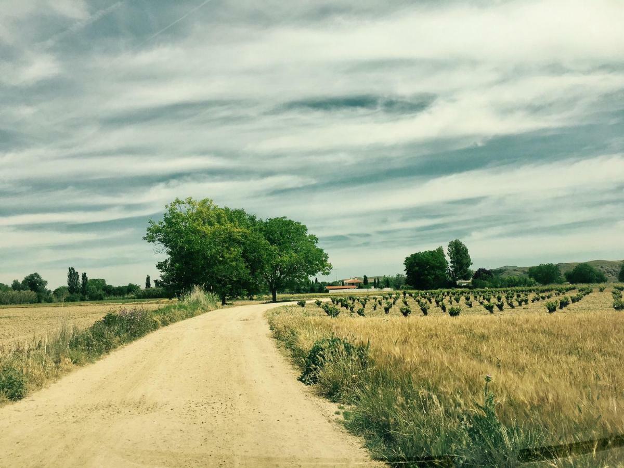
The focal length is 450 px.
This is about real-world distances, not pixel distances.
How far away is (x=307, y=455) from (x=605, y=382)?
4454mm

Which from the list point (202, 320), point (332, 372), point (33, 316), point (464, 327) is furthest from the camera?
point (33, 316)

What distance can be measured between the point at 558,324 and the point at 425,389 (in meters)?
16.0

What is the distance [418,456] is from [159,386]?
272 inches

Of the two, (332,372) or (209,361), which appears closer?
(332,372)

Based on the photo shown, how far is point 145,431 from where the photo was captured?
6918mm

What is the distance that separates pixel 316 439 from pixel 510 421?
9.03 ft

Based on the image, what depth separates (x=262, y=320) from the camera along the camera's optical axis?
29875mm

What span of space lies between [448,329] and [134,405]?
46.0 ft

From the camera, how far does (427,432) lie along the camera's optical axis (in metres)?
5.55

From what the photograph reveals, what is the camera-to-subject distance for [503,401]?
5371 millimetres

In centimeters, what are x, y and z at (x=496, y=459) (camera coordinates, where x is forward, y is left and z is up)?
(466, -193, -236)

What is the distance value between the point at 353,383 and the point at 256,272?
57240 mm

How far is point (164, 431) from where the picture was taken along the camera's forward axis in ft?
22.7

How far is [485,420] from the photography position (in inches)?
197

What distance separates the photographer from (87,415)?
8.03m

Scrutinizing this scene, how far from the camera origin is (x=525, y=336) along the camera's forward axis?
16.3m

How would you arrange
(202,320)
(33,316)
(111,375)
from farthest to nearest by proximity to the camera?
(33,316) > (202,320) > (111,375)

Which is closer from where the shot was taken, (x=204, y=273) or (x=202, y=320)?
(x=202, y=320)

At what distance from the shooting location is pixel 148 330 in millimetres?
22812

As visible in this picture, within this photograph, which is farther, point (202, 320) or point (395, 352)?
point (202, 320)

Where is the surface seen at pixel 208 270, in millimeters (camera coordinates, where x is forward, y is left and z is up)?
(57906, 13498, -4702)

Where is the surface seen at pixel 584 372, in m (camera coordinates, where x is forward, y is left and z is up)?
(7.86, -4.82, -2.45)
